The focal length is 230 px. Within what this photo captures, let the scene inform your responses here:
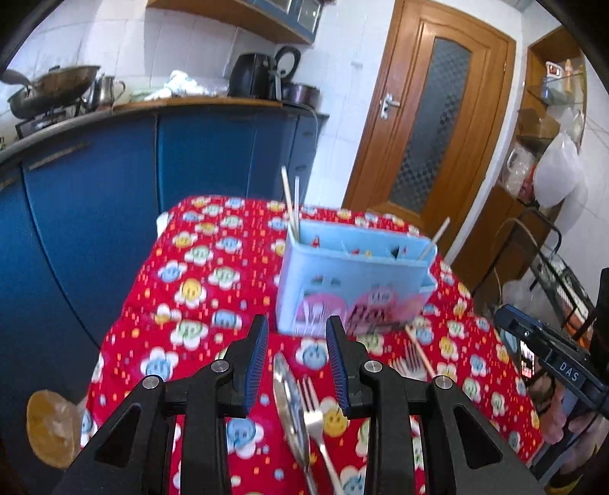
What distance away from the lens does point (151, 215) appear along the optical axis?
1.937ft

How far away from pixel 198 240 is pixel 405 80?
151.6 centimetres

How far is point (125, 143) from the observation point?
0.399 meters

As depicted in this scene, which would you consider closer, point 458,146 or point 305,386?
point 305,386

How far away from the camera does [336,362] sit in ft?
0.288

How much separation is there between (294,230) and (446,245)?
1605 millimetres

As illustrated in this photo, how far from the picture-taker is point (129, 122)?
1.229 feet

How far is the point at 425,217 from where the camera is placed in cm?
143.9

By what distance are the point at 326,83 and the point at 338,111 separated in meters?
0.223

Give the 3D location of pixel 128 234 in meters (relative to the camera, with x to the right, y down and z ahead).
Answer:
(-0.482, -0.074, 0.535)

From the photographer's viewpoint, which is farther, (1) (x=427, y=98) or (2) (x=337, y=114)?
(2) (x=337, y=114)

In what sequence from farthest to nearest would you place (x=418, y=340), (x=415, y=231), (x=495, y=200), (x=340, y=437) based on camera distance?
(x=495, y=200), (x=415, y=231), (x=418, y=340), (x=340, y=437)

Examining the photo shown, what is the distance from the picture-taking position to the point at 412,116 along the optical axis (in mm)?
1137

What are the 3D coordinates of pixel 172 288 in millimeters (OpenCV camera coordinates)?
(-159, 35, 264)

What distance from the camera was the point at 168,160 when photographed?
55.4cm

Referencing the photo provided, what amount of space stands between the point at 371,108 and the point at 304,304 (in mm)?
1487

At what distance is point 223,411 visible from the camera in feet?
0.201

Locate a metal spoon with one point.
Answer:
(290, 411)
